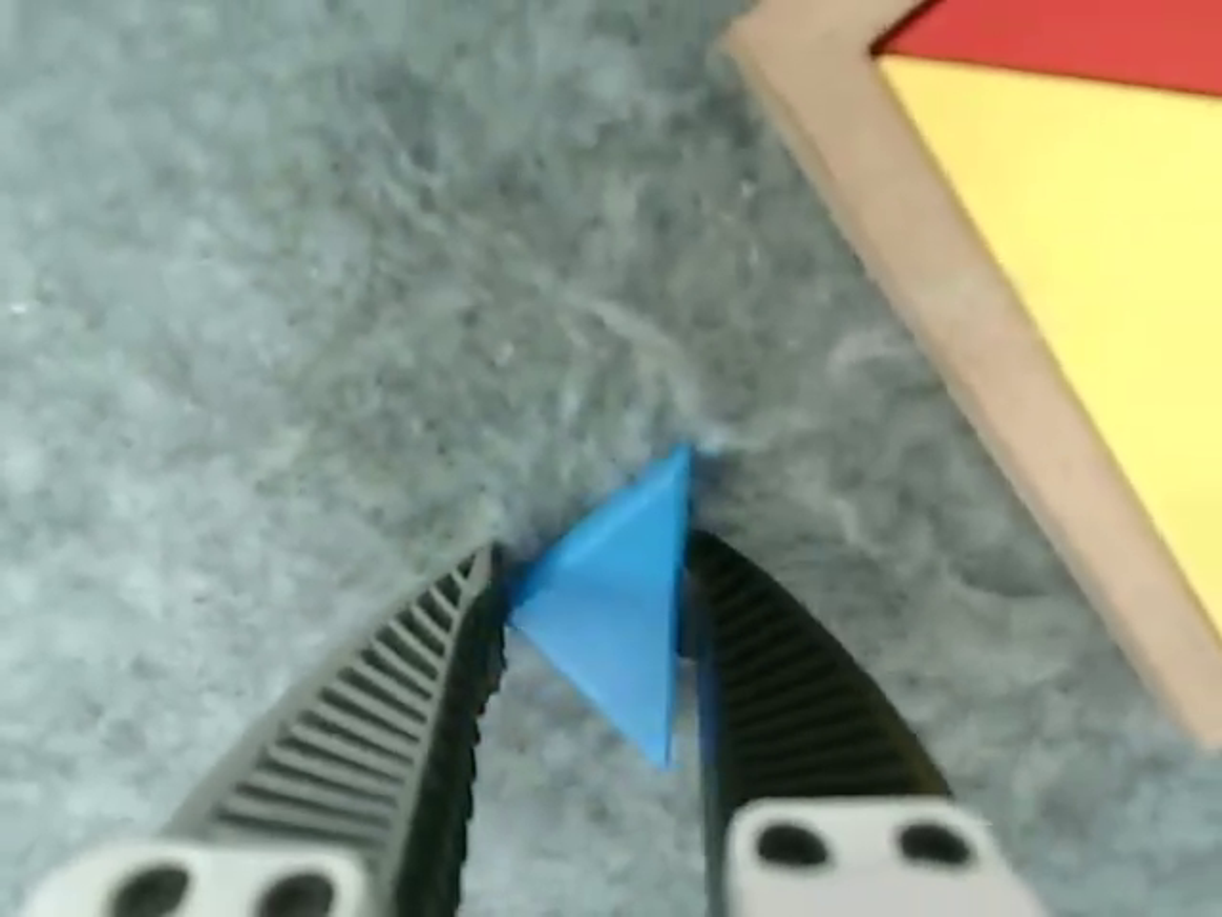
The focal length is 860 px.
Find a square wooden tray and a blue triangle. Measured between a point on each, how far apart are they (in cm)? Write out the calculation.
Square wooden tray: at (804, 58), depth: about 8.8 cm
Blue triangle: at (596, 602), depth: about 11.5 cm
Offset in the image plane: about 6.4 cm
Depth offset = 11.5 - 8.8 = 2.7 cm
Distance = sqrt(offset in the image plane^2 + depth offset^2) = sqrt(6.4^2 + 2.7^2) = 6.9 cm
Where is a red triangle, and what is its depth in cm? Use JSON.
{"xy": [1138, 42], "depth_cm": 8.8}
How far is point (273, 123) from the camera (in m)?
0.10
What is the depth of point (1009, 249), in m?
0.10
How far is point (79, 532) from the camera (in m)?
0.12
